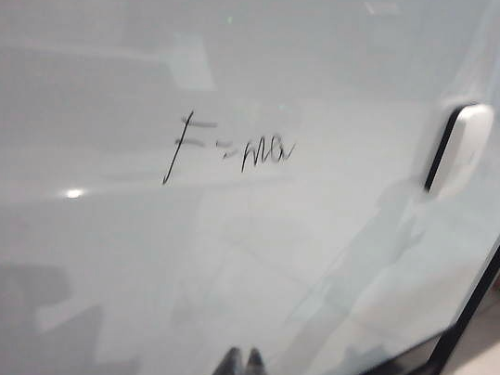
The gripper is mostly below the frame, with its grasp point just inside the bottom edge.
Please estimate how far the writing located at (x=229, y=148) lies ahead of the gripper tips along its pointing axis.
Answer:
About 247 mm, forward only.
State whether the writing located at (x=229, y=148) appears left or right of the gripper.
Answer:
Left, as far as I can tell.
